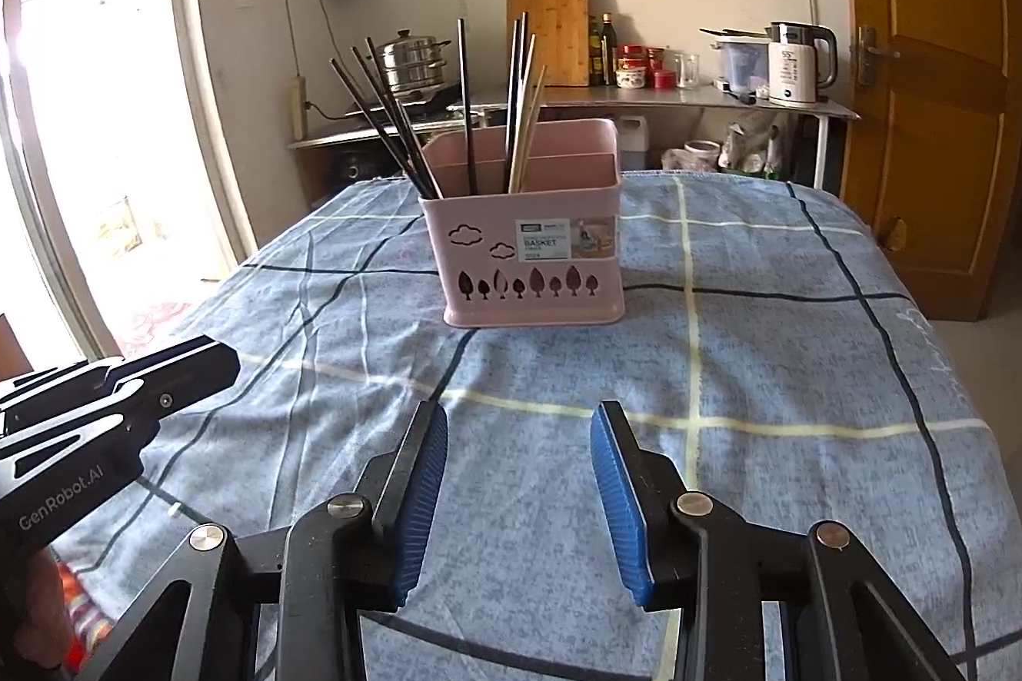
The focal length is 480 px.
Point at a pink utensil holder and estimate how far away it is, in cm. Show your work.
Location: (533, 257)
Endpoints: (428, 227), (618, 221)
Size in the image = √((618 - 428)² + (227 - 221)²) = 190 px
Actual size ≈ 13.8 cm
Depth = focal length × actual size / size in the image = 480 × 13.8 / 190 = 34.9 cm
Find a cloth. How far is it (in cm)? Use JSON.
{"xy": [768, 355], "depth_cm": 29.6}
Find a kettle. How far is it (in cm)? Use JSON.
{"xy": [797, 81], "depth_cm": 100.4}
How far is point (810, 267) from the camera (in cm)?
39.0
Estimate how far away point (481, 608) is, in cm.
18.4
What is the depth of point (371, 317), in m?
0.402
